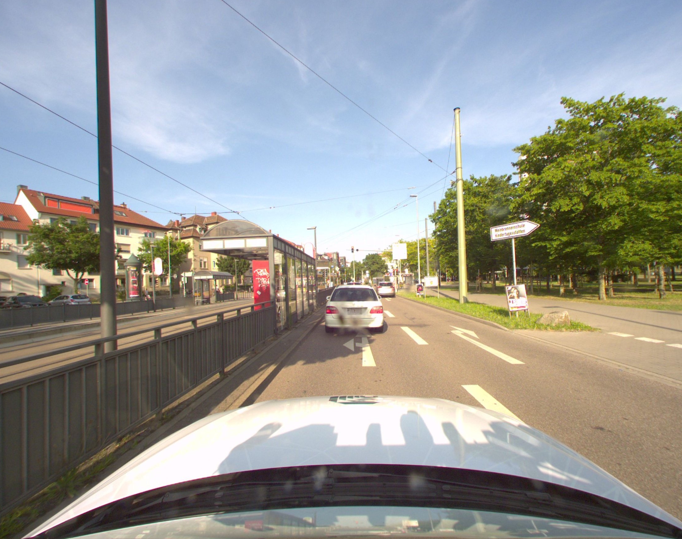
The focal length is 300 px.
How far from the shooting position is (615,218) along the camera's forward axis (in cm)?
1297

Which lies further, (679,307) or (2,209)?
(2,209)

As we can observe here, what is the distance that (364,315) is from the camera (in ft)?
26.9

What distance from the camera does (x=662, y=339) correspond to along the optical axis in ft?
20.6

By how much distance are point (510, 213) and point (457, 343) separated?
40.9 ft

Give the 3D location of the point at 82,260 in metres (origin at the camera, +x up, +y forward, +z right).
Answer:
(0.99, 38.08, -31.75)

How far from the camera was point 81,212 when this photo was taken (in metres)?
48.6

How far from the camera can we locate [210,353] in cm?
418

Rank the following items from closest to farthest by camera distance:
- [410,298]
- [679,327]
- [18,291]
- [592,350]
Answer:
1. [592,350]
2. [679,327]
3. [410,298]
4. [18,291]

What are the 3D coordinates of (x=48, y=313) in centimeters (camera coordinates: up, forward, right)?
(-201, 1387, -1315)

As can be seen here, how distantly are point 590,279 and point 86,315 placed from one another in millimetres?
60805

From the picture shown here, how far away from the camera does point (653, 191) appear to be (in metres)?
13.0

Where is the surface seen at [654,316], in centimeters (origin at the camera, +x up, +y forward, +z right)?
(-142, 887, 967)

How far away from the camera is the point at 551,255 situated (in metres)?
17.2

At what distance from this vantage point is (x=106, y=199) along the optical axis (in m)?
2.73

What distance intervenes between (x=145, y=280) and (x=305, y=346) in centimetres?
5659

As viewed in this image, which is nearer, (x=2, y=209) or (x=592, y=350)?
(x=592, y=350)

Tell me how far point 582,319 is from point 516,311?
2.54 meters

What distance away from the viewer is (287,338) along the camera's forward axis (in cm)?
767

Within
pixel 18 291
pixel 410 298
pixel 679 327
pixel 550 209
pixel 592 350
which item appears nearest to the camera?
pixel 592 350

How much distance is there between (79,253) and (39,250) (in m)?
3.82

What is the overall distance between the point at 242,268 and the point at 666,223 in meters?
59.2

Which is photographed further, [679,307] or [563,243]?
[563,243]
